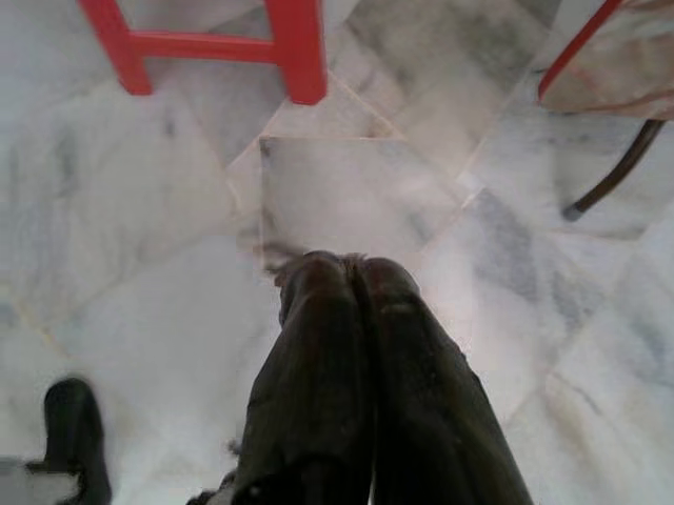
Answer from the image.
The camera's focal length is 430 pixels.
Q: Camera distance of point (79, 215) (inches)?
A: around 25 inches
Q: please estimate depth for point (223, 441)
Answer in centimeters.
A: around 61 centimeters
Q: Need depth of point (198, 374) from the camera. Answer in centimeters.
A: around 62 centimeters
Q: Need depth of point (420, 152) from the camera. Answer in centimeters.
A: around 69 centimeters
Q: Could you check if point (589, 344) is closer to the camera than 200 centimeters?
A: yes
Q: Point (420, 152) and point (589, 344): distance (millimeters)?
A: around 405 millimeters
